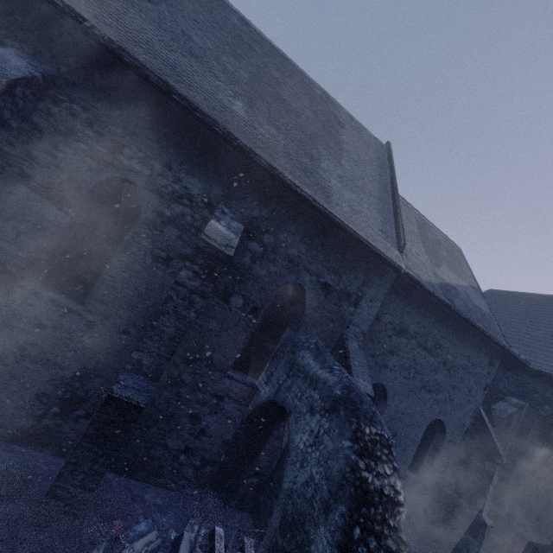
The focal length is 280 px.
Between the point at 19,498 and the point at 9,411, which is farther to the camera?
the point at 9,411

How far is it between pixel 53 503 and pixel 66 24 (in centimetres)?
808

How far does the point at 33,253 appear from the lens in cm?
507

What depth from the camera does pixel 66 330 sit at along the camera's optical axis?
5289mm

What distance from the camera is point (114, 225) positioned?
19.0 feet

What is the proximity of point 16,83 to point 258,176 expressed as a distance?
14.1 feet

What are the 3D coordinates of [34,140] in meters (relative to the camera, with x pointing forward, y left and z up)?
(5.00, 4.37, 2.46)

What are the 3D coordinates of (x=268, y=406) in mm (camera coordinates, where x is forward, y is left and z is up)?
(6074, 180, -2857)

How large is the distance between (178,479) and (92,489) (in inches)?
87.6

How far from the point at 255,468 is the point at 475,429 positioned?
7.69m

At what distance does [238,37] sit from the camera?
8.90 m

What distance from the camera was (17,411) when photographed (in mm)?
5102

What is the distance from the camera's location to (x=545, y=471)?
31.0 feet

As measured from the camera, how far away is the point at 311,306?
696 cm

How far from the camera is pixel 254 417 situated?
6.36 meters

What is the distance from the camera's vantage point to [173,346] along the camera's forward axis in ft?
16.0

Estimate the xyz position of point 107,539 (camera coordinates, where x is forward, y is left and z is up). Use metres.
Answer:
(4.13, 2.52, -3.93)

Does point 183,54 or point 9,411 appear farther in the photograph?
point 183,54

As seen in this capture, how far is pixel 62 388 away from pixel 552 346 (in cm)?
1659

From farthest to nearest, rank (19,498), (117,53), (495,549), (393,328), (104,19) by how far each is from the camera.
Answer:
(495,549)
(393,328)
(104,19)
(117,53)
(19,498)

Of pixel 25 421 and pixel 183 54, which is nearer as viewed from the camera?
pixel 25 421

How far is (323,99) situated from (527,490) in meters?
15.9

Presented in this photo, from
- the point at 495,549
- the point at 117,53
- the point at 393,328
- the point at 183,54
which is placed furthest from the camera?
the point at 495,549
